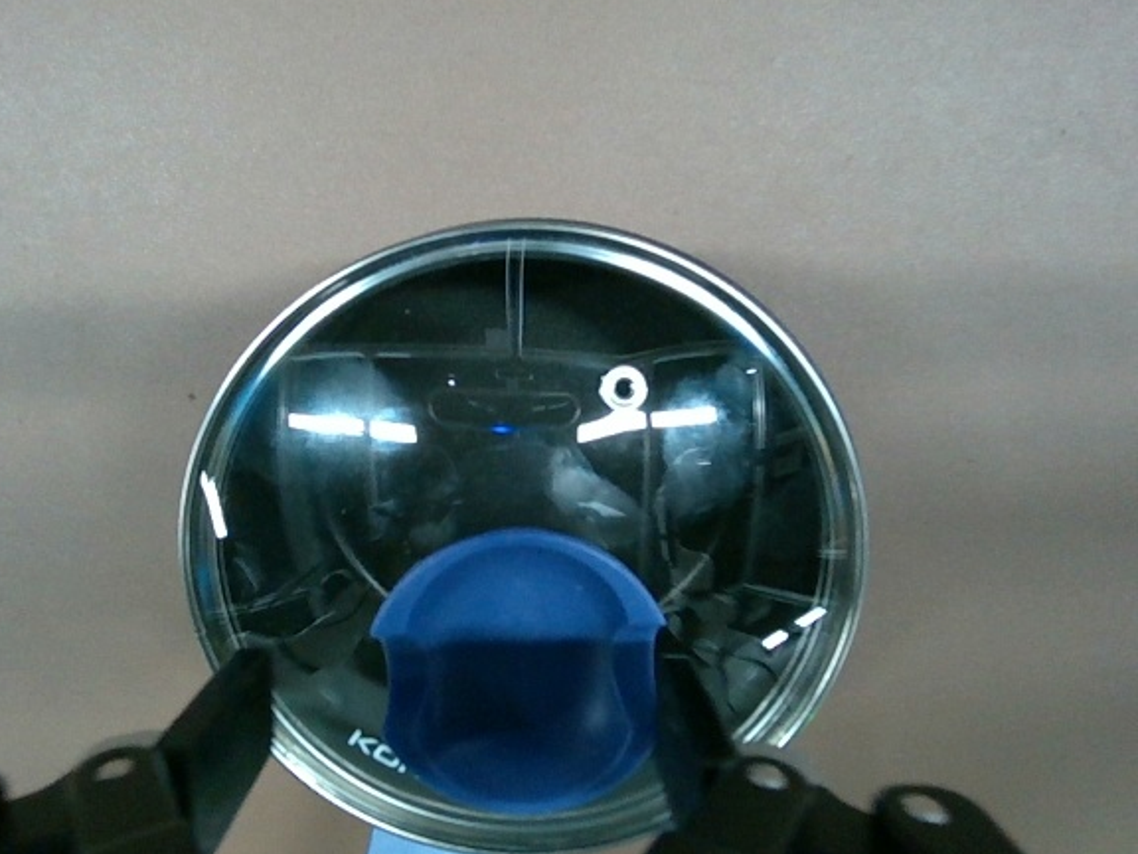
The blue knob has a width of 51 millimetres.
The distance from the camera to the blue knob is 148 millimetres.
